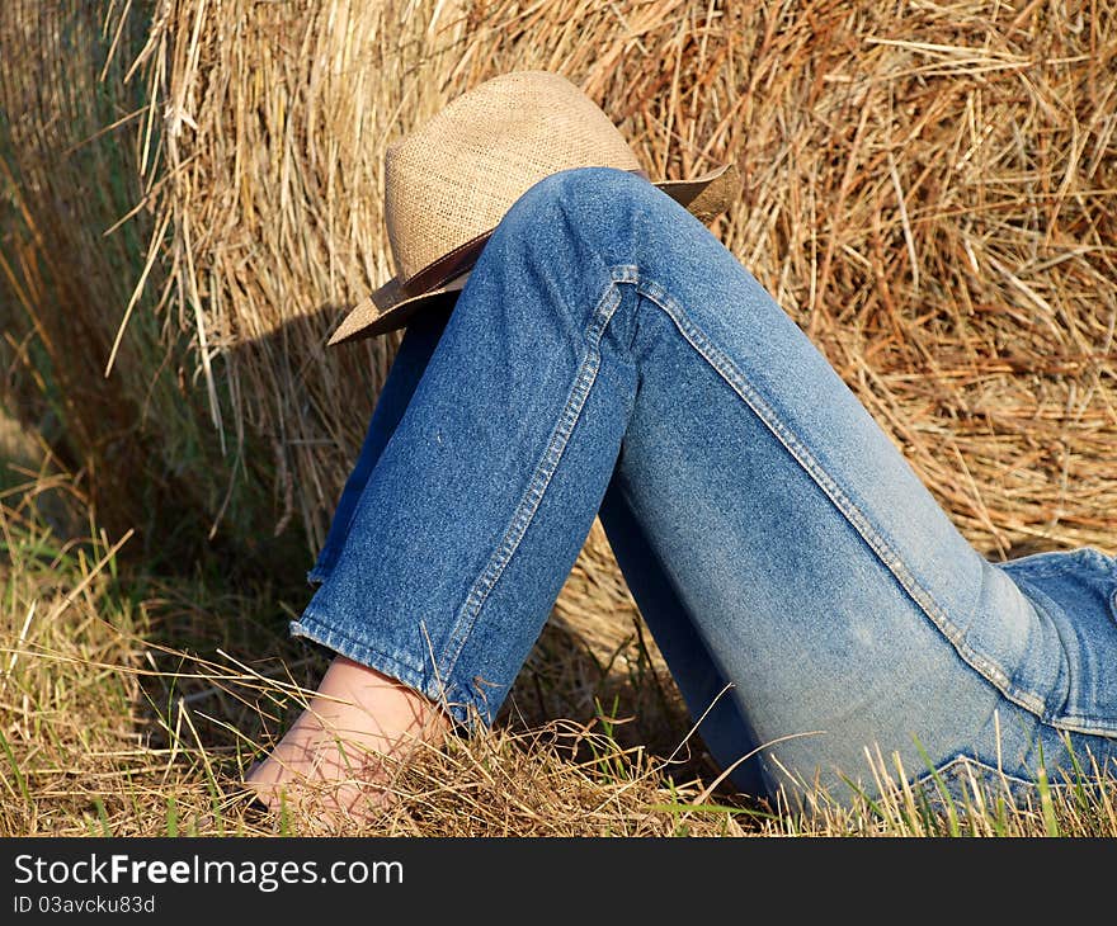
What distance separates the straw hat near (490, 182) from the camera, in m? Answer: approx. 1.578 meters
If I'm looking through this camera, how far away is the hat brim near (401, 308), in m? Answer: approx. 1.579 meters
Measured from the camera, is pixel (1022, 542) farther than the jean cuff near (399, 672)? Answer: yes
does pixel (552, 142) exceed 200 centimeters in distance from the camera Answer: no
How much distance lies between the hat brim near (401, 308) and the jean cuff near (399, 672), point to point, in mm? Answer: approx. 344 millimeters
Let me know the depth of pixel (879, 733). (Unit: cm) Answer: approx. 143.1 centimeters
